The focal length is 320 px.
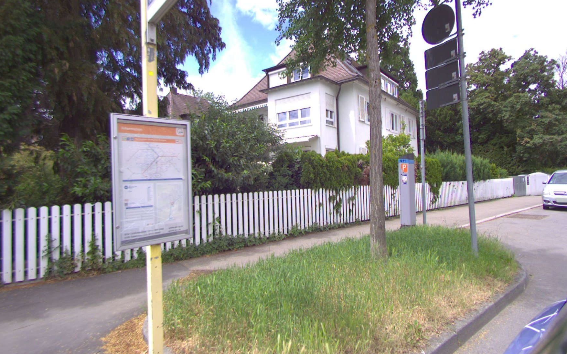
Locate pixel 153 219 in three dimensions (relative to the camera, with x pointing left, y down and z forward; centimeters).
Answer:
(231, 72, 567)

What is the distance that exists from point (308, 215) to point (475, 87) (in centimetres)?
2993

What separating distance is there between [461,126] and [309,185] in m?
24.7

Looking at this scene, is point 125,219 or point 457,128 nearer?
point 125,219

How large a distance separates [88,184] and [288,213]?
4.46 meters

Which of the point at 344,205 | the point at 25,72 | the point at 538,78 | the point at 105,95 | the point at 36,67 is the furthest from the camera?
the point at 538,78

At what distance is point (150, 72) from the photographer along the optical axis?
2.45 meters

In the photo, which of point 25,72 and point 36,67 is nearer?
point 25,72

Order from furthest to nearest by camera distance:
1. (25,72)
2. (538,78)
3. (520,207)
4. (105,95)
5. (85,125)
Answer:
(538,78) → (520,207) → (105,95) → (85,125) → (25,72)

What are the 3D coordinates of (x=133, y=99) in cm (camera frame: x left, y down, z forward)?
(393, -194, 828)

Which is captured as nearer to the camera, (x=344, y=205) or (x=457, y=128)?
(x=344, y=205)

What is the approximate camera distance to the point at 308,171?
8.22m

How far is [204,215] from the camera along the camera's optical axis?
6.28 meters

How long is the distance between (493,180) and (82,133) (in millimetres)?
18321

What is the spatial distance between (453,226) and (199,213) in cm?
677

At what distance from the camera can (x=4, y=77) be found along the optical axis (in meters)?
4.57

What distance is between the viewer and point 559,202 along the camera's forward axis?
42.1 feet

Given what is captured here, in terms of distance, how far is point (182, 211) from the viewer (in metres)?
5.95

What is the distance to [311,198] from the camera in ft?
27.3

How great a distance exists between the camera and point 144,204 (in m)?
5.57

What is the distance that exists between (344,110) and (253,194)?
12414 mm

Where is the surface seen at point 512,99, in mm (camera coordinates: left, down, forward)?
(-16973, -5556, 23957)

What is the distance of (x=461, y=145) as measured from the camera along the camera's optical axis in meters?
28.1
